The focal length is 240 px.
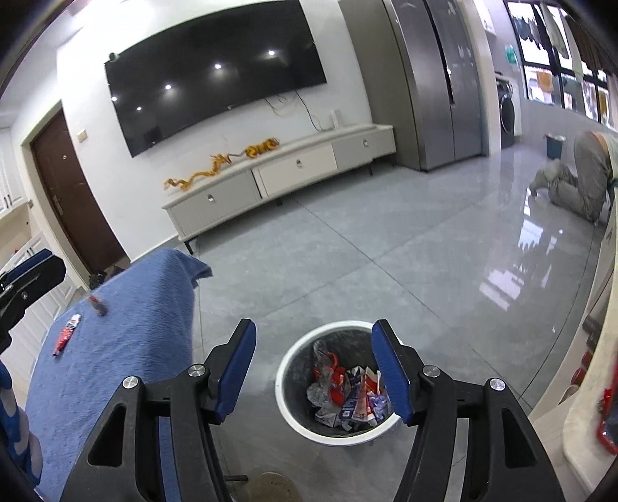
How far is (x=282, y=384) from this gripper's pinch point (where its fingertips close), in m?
0.325

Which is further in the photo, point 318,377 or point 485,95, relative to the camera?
point 485,95

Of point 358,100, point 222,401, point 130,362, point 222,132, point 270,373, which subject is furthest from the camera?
point 358,100

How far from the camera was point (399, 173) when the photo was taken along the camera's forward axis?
172.7 cm

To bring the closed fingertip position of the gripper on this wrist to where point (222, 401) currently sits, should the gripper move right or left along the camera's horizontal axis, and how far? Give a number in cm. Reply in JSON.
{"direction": "left", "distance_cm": 3.4}

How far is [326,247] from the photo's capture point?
3.811 feet

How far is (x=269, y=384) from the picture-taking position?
663 mm

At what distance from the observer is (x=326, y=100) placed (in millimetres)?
1613

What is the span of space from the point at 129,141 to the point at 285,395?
1788mm

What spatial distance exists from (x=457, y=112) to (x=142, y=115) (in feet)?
7.823

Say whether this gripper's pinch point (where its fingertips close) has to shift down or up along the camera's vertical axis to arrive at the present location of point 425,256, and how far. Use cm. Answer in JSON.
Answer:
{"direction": "up", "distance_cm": 6.5}

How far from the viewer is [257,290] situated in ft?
3.381

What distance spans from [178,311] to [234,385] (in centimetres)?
37.9

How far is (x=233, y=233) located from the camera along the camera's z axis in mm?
1578

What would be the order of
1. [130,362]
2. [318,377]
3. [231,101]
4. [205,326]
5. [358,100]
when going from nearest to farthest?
[130,362] < [318,377] < [205,326] < [231,101] < [358,100]

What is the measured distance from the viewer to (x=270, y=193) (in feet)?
5.138

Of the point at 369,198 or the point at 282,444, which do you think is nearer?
the point at 282,444

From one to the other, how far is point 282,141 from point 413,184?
3.396ft

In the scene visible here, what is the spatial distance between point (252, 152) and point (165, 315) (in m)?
1.451

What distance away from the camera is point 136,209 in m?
1.434

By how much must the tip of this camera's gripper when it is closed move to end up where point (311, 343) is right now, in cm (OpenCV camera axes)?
(-0.6, 12.5, 33.0)

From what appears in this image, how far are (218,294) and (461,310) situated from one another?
1.042 meters

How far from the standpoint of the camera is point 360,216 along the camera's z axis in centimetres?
132.6

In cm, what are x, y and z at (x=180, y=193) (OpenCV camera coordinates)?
(-89.1, -46.3, 136.4)

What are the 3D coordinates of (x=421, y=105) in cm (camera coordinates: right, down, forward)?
(76.5, -111.8, 129.9)

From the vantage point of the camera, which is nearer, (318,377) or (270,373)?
(318,377)

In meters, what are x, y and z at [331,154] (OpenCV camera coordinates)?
(0.122, -0.776, 1.584)
